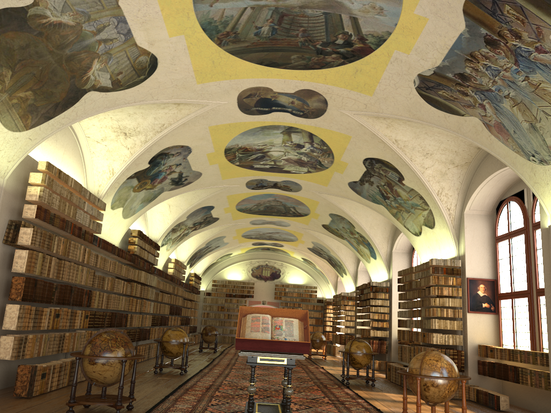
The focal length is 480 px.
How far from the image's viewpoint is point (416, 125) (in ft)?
40.6

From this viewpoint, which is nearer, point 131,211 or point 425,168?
point 425,168

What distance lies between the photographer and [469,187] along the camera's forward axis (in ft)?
45.6

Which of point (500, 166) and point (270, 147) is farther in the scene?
point (270, 147)

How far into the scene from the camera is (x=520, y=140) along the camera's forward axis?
9.58 metres

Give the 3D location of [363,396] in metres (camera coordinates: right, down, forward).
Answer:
(2.27, 4.67, 12.32)

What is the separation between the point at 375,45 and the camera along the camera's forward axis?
965cm

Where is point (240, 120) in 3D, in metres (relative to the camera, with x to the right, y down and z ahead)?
(-1.01, -2.79, 13.87)

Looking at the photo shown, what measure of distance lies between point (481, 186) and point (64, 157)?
37.2 feet

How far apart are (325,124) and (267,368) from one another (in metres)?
9.70

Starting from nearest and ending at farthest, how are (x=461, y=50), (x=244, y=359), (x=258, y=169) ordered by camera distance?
(x=461, y=50) < (x=258, y=169) < (x=244, y=359)

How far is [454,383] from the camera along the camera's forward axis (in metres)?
8.25

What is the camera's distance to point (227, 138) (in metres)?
15.1

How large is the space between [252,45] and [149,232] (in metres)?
13.5

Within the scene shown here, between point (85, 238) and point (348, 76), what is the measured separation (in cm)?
789

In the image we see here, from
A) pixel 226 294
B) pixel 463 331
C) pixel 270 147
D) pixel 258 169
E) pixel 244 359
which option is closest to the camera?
pixel 463 331

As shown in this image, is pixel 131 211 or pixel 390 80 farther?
pixel 131 211

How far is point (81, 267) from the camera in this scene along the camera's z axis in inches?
487

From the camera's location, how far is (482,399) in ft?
39.2

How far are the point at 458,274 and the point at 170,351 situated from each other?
29.2ft

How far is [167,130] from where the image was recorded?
1335 centimetres

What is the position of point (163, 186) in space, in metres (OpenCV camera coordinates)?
(-4.01, -1.07, 17.15)

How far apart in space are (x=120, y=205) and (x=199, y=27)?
7.98 meters
